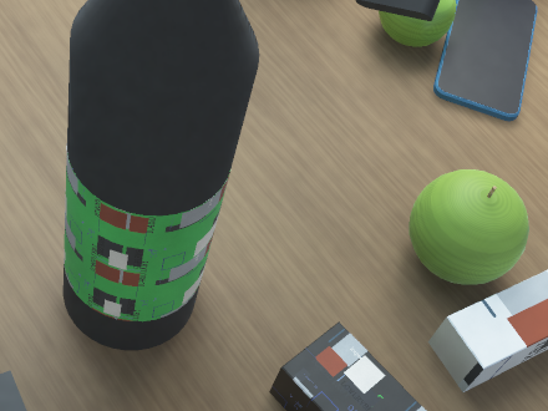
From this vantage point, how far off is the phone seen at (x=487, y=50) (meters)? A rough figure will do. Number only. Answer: 0.81
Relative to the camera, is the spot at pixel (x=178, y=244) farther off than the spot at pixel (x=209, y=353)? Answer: no
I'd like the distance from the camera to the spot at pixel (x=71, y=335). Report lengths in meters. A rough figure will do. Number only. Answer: 0.60
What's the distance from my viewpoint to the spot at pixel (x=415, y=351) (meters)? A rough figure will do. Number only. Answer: 0.64
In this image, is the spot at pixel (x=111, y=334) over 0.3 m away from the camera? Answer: yes
